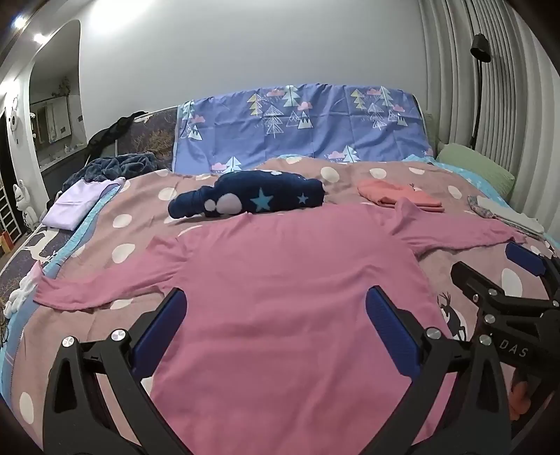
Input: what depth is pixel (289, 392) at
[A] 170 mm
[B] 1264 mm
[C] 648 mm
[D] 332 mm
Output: A
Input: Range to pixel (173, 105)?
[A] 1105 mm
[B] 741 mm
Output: A
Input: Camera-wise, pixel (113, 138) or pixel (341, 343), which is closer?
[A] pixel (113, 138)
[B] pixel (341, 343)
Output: B
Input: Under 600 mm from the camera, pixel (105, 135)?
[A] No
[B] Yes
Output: A
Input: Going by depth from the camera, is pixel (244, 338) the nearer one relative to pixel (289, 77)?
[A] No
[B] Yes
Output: B
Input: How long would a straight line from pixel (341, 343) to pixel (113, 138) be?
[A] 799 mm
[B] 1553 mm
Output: B
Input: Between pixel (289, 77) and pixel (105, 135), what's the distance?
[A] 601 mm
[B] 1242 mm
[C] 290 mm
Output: B
